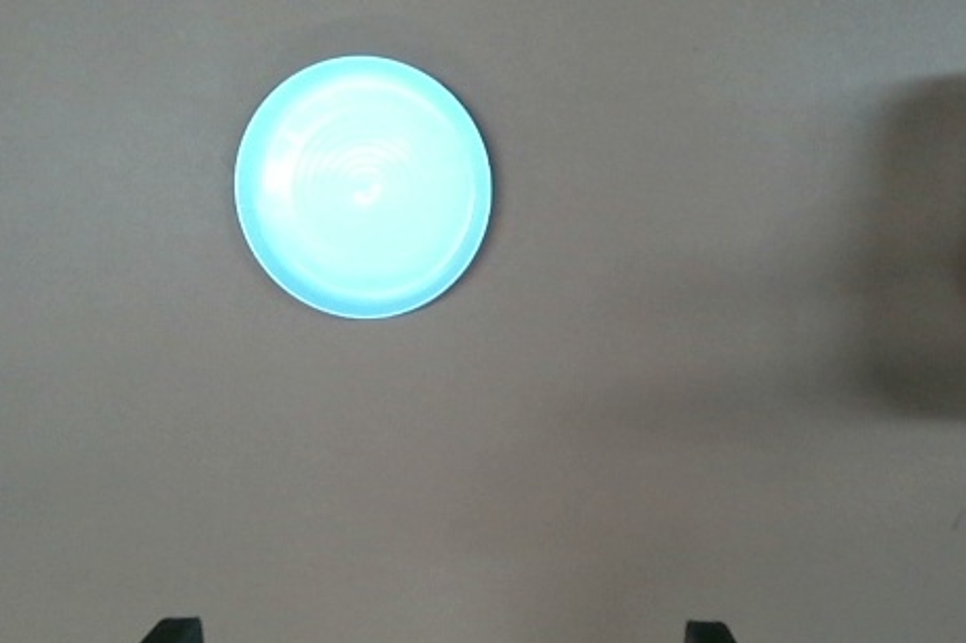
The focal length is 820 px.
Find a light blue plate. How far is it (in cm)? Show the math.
Position in the image: (365, 183)
Edge pixels: (362, 57), (362, 317)
Span in pixels = 317 − 57 = 260 px
Real span ≈ 18.4 cm
Distance = focal length × real span / span in pixels = 820 × 18.4 / 260 = 58.0 cm
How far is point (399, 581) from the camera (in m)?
0.66
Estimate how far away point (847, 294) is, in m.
0.61
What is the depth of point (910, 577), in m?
0.65
